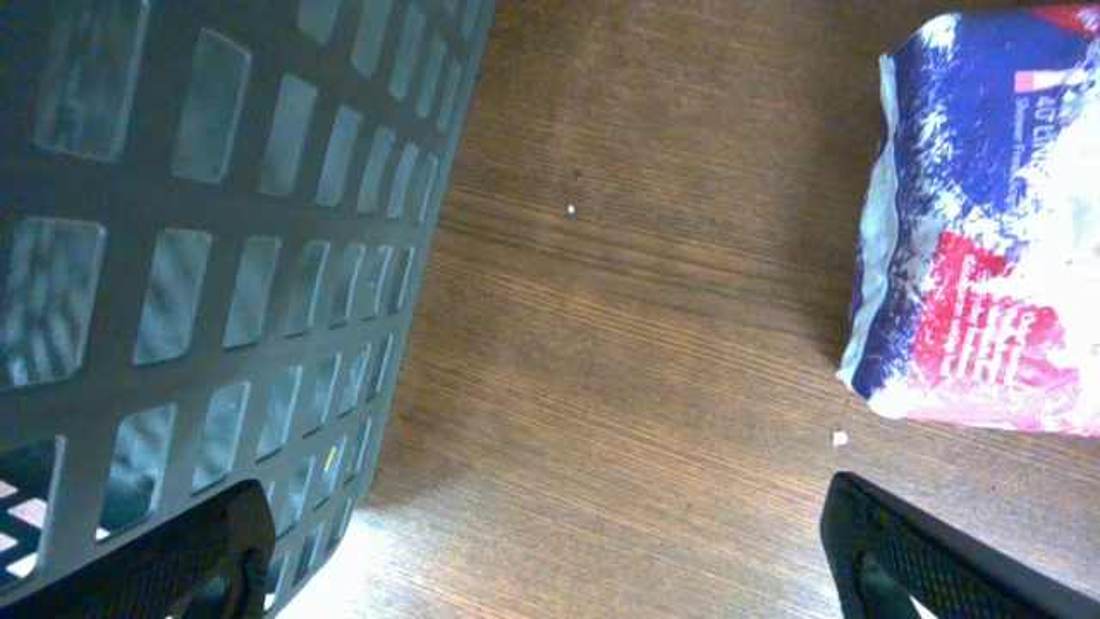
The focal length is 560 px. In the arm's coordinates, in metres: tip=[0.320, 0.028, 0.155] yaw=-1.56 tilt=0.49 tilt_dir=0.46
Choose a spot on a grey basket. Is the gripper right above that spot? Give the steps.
Grey basket: pixel (231, 129)
Spot straight below the gripper: (631, 378)
Gap right in the picture ≈ -0.067 m
Gap up in the picture ≈ 0.070 m
Picture right, in the arm's axes = (cos(yaw), sin(yaw)) = (cos(-1.56), sin(-1.56)) = (0.011, -1.000)
Picture up, in the arm's axes = (-sin(yaw), cos(yaw)) = (1.000, 0.011)
Move = gap right × picture right + gap up × picture up = -0.067 × (0.011, -1.000) + 0.070 × (1.000, 0.011) = (0.069, 0.068) m
Goal = tip + move = (0.320, 0.028) + (0.069, 0.068) = (0.389, 0.096) m
Distance to move = √(0.069² + 0.068²) = 0.097 m
Lined up (within 0.02 m)? 0.097 ≥ 0.02, so no
